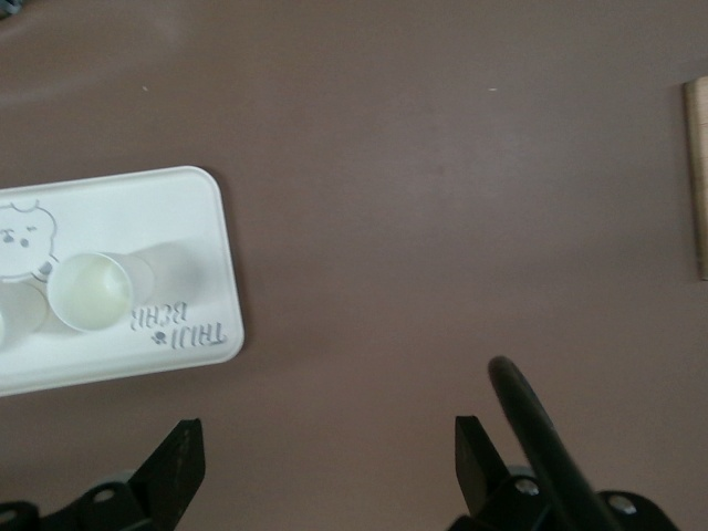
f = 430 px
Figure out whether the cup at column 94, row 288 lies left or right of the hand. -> Left.
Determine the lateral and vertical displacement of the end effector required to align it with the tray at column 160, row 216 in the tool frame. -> Left 20.2 cm and up 8.0 cm.
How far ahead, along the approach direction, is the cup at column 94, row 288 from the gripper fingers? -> ~28.8 cm.
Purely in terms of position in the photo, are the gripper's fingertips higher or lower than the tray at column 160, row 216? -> Lower.
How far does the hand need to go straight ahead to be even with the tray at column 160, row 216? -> ~31.9 cm.
